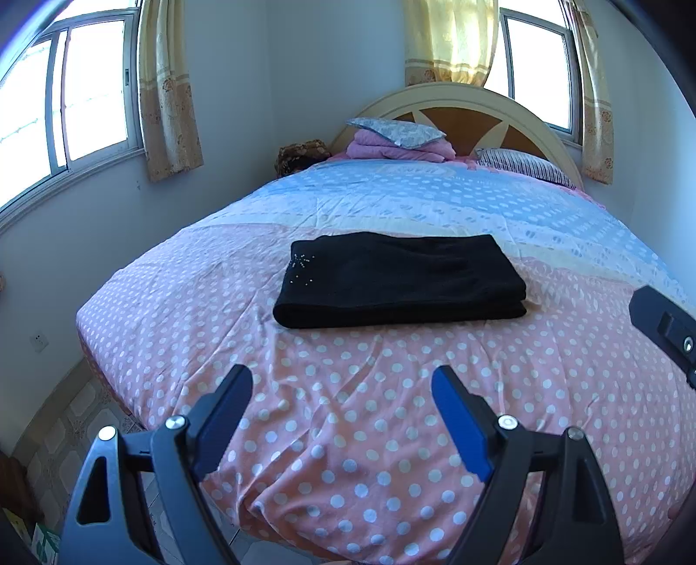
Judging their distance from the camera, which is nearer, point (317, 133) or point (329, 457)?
point (329, 457)

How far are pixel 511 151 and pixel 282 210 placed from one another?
1463 millimetres

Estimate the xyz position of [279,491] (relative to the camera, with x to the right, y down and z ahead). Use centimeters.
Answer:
(-3.9, 12.5, 13.4)

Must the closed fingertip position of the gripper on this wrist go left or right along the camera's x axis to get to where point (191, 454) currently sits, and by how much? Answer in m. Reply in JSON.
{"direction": "left", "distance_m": 0.042}

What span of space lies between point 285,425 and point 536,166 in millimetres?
1686

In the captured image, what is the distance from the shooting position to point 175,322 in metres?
0.28

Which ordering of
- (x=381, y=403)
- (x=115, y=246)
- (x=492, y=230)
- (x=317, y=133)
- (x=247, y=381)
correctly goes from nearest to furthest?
(x=247, y=381) < (x=381, y=403) < (x=492, y=230) < (x=115, y=246) < (x=317, y=133)

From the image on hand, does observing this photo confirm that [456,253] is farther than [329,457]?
Yes

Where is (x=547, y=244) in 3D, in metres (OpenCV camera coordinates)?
(0.420, -0.107, 0.413)

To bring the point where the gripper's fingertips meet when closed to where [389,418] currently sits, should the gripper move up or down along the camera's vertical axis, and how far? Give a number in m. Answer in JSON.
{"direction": "down", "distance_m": 0.055}

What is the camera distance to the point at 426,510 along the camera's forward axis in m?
0.12

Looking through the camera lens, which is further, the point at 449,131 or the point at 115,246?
the point at 449,131

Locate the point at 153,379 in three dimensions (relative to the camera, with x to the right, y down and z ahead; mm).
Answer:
(-183, 81, 206)

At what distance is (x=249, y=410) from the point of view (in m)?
0.19

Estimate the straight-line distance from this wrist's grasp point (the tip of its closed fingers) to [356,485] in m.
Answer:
0.09

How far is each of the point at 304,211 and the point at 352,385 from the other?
459 mm

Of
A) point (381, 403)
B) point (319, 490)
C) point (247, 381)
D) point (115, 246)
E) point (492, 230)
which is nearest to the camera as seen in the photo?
point (247, 381)

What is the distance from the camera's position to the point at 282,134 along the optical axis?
1.81m

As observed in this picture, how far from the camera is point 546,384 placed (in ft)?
0.59

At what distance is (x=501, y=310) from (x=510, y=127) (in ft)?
5.66

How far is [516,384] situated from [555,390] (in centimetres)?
4.4

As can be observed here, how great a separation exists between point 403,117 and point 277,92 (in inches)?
40.47

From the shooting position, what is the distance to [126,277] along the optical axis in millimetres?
402

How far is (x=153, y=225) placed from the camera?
1.10 metres

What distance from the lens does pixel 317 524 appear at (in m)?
0.12

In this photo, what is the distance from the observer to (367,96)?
4.837ft

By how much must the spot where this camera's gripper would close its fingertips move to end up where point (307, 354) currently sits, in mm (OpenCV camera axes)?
(-29, 18, 109)
